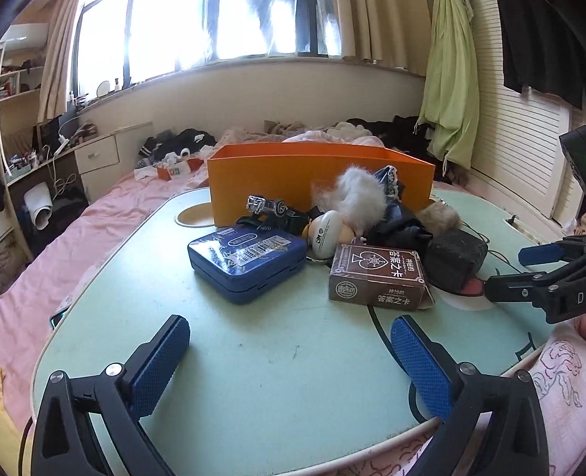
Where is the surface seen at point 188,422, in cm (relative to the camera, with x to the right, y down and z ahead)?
(-5.1, 9.1, 8.4)

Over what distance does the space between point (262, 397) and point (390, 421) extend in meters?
0.069

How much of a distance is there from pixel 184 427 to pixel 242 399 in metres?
0.035

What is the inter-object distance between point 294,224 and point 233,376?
0.137m

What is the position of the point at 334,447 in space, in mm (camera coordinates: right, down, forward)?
(21, 98, 80)

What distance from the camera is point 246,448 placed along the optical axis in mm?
78

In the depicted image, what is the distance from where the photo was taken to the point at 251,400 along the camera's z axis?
0.333 ft

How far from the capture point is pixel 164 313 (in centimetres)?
14.6

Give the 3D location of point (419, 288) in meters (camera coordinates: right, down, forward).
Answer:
(0.084, 0.033, 0.141)

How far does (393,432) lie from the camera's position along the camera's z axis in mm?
82

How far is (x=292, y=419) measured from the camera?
0.307 feet

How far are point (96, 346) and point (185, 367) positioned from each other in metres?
0.071

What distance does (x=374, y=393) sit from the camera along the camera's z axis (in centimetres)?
10.5

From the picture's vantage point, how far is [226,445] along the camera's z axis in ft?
0.253

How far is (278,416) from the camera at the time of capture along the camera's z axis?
0.095 m

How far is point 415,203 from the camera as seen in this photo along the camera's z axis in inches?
10.49

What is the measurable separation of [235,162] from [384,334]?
0.199m

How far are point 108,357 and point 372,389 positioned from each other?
0.161 metres
